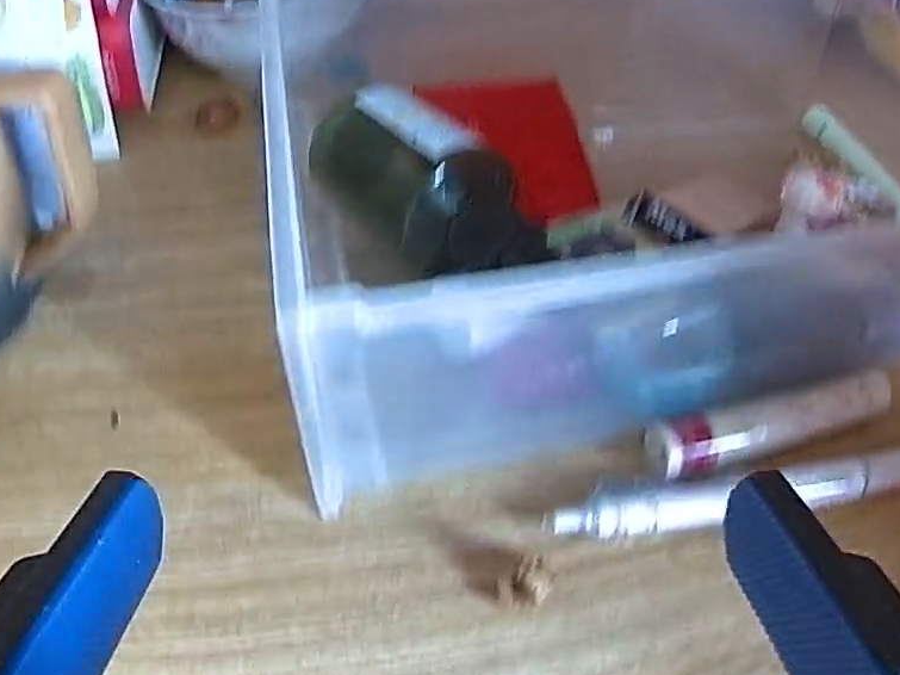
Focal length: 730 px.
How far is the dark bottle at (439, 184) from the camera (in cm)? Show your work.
True span ≈ 3.5 cm
Edge pixels: (391, 239), (479, 140)
Span in the image = √((479 - 391)² + (239 - 140)²) = 132 px
Depth = focal length · true span / span in the image = 730 · 3.5 / 132 = 19.4 cm
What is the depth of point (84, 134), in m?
0.17
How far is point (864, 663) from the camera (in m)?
0.06
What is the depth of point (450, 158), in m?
0.19
